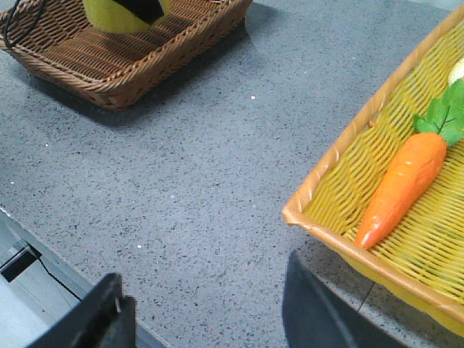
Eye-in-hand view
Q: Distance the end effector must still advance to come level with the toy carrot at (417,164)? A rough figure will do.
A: 0.24 m.
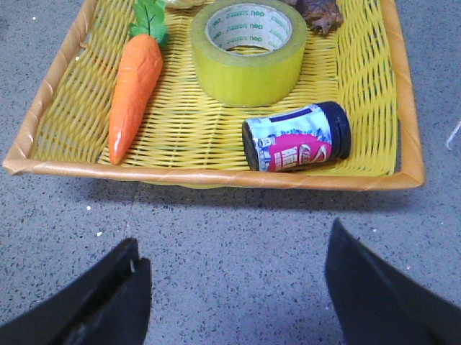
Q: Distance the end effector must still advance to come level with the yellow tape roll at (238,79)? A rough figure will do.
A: 0.23 m.
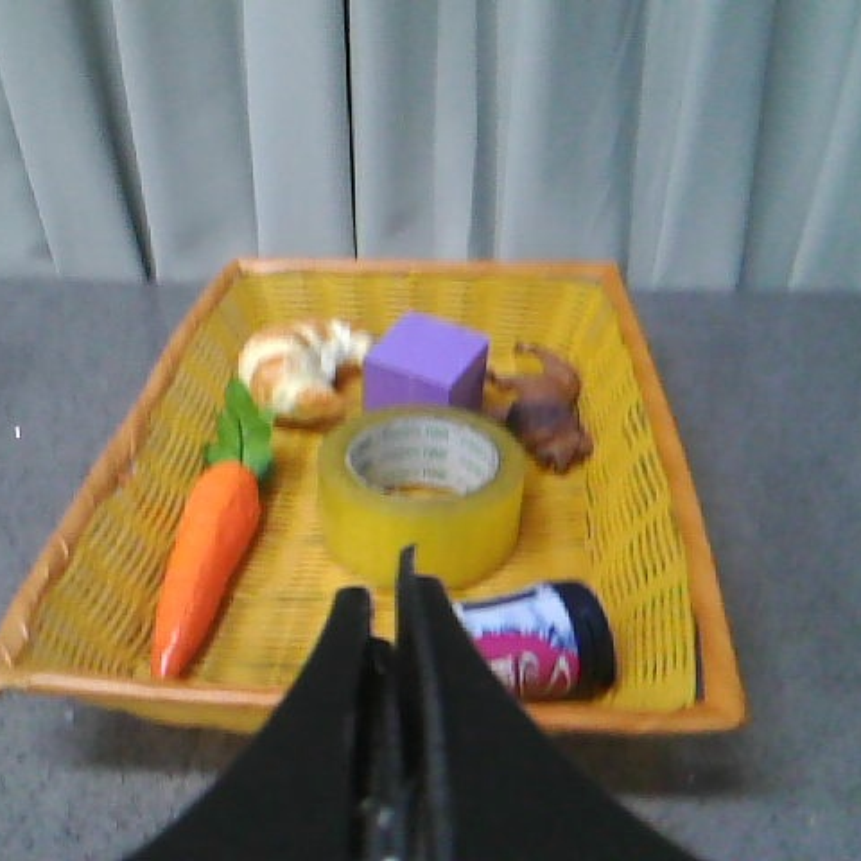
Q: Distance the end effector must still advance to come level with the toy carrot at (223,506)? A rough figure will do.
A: 0.32 m.
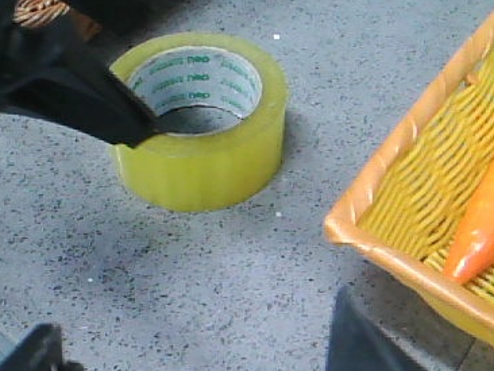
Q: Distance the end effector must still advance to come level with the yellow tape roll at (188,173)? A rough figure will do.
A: 0.25 m.
